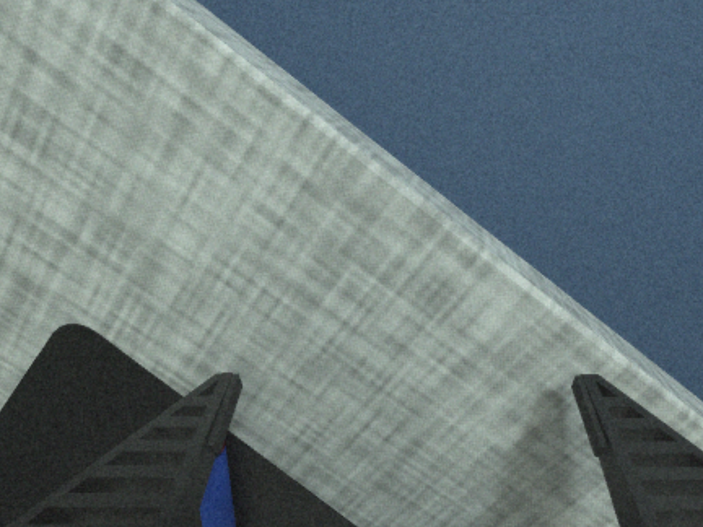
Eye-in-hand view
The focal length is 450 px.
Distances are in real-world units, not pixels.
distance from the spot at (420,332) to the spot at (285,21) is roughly 103.5 cm
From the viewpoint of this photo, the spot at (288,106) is 11.6 cm away.
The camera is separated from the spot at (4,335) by 15.9 cm.
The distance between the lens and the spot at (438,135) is 101.0 cm.
